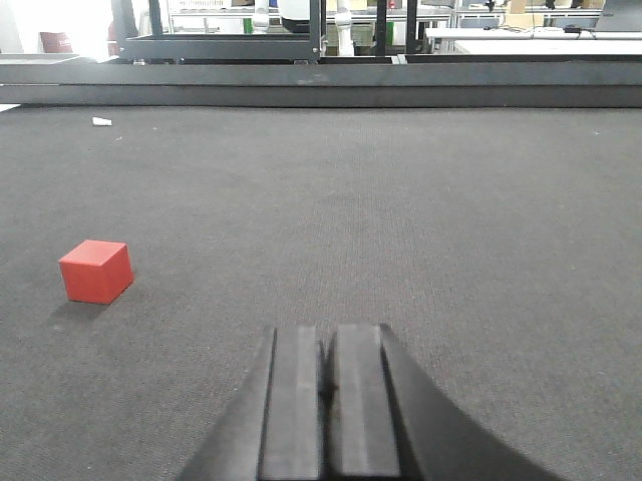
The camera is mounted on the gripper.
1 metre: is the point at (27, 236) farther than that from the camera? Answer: no
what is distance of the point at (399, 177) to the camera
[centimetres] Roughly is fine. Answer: 62 centimetres
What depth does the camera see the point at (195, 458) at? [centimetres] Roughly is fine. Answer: 7 centimetres
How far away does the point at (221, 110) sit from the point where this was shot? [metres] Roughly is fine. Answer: 0.97 metres
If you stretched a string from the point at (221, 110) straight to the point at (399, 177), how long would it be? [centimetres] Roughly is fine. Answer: 49 centimetres
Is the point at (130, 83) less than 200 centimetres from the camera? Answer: yes
